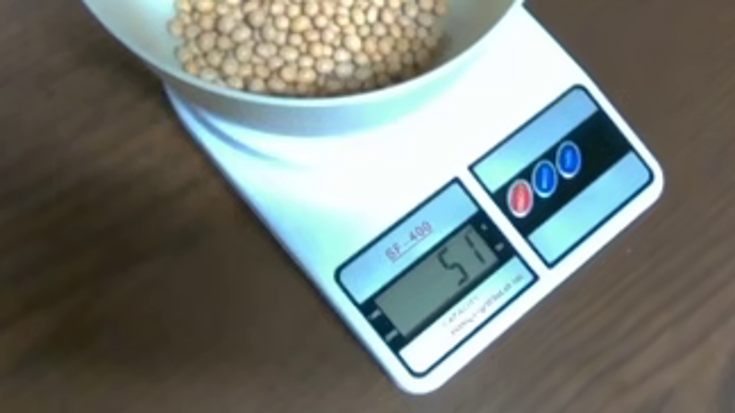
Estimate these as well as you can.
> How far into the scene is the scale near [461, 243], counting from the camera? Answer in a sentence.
I'd estimate 30.2 centimetres.
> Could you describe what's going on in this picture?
A white digital kitchen scale sits at an angle on a dark brown wood-grain surface. A pale bowl of small, round, tan beans rests on it, and the display shows a reading of 51.
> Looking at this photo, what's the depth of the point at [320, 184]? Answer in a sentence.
It's 30.4 centimetres away.
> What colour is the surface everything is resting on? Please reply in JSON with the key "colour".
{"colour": "brown"}
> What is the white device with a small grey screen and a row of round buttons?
A digital kitchen scale
